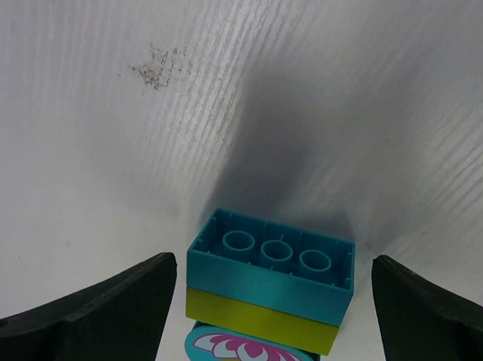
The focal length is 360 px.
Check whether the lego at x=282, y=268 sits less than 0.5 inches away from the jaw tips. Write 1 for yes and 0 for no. 0
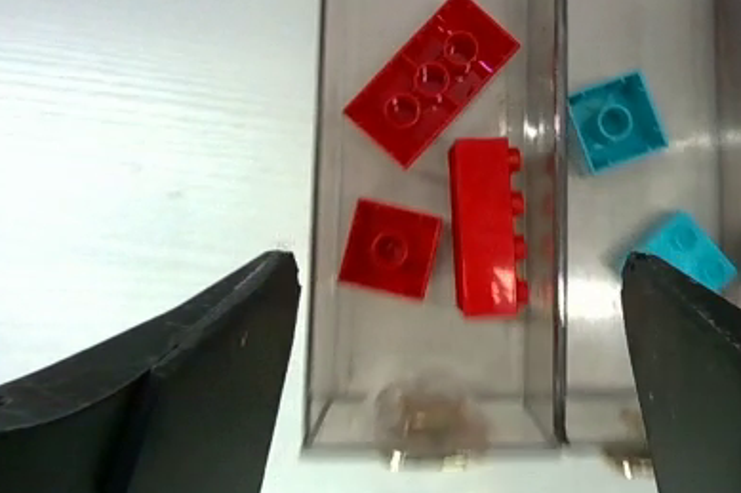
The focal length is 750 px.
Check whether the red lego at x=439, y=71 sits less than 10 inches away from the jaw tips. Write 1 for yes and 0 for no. 1
